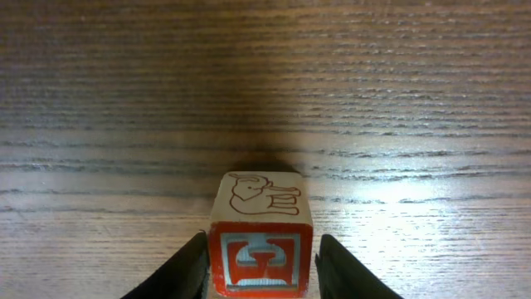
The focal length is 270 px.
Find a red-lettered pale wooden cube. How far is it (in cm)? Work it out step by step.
Pixel: (260, 233)
Edge pixels: (209, 234), (312, 234)
Size in the image = 312 - 209 = 103 px
Real size ≈ 3.0 cm
Depth = focal length × real size / size in the image = 270 × 3.0 / 103 = 7.9 cm
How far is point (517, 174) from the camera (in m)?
0.103
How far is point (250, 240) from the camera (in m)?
0.078
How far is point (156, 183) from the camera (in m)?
0.107
